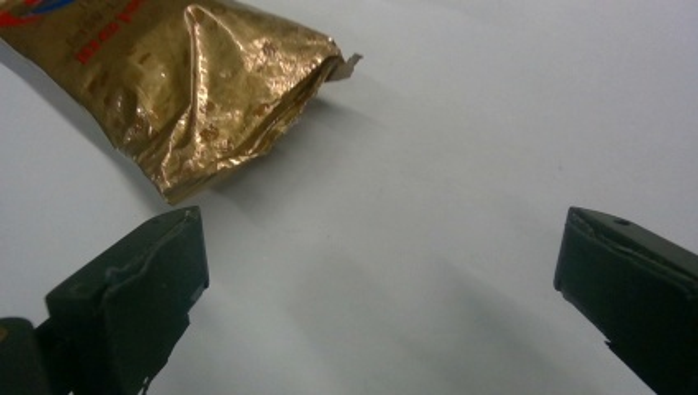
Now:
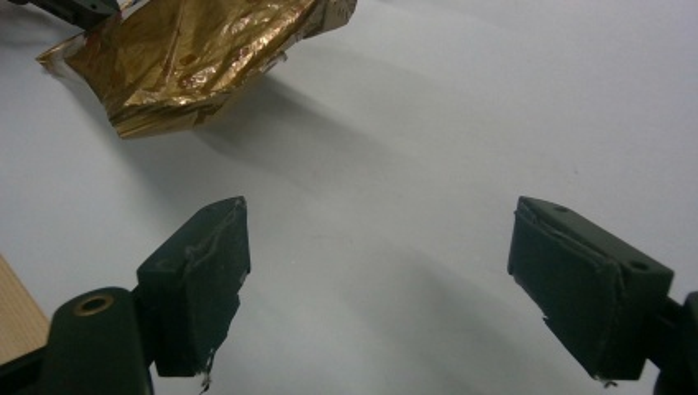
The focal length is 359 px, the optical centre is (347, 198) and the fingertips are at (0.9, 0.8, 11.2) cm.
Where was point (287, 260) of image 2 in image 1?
[254, 259]
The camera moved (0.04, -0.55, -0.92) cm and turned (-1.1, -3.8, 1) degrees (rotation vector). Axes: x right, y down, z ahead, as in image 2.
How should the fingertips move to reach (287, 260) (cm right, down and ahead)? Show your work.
In image 1: (254, 259)
Lens distortion: small
Without the rotation = (254, 259) rotated by (1.1, 3.8, -1) degrees = (280, 252)
Shift in y = 252 - 260 = -8 px, too small to triangulate
Depth ≈ 14.2 cm
Right of the camera = (x - centre x) · depth / focal length = (287 - 347) · 14.2 / 359 = -2.4 cm
Down from the camera = (y - centre y) · depth / focal length = (260 - 198) · 14.2 / 359 = 2.5 cm
From the fingertips = (right, down, depth) - fingertips = (-2.4, 2.5, 14.2) - (0.9, 0.8, 11.2) = (-3.3, 1.7, 3.0) cm
If I closed now, would that point be between the fingertips? no
